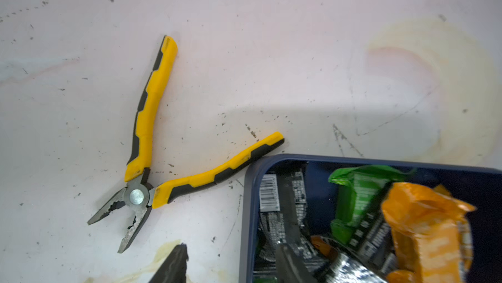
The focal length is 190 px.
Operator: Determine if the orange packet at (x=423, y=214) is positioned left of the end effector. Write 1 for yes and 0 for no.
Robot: 0
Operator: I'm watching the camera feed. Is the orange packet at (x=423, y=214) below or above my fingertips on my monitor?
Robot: above
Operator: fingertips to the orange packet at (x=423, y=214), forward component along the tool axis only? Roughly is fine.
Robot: approx. 4 cm
